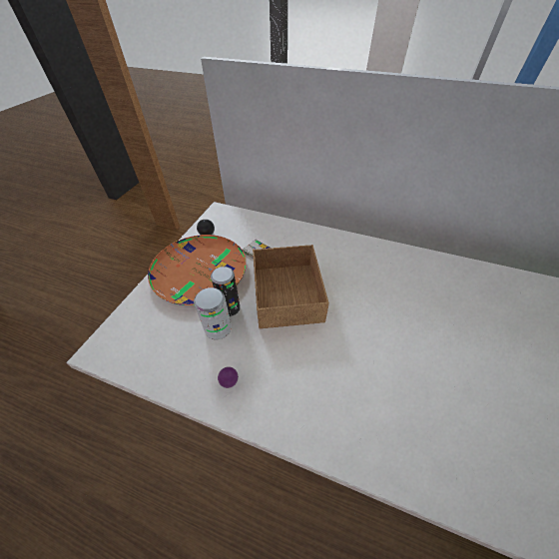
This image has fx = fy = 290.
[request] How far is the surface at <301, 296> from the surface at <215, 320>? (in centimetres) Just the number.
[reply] 24.9
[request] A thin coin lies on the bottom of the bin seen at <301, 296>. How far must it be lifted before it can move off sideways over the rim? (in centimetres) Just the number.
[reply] 7.6
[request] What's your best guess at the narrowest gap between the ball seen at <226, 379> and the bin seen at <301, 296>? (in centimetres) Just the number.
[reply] 12.2
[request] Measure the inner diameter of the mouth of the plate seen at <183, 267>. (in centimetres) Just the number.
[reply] 27.1
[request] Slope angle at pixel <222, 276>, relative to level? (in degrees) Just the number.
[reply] 1
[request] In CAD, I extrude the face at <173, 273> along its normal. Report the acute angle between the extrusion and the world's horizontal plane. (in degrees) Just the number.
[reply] 90
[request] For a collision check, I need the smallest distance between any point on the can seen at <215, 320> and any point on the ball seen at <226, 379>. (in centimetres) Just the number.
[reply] 8.5
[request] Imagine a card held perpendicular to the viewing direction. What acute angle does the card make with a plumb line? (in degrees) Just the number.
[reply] 48
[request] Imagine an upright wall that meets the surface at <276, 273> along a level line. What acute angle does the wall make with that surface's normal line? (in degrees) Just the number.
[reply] 2
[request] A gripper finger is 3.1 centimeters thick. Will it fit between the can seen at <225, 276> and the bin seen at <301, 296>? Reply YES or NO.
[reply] YES
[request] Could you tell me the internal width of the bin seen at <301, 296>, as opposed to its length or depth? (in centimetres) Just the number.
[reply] 15.8
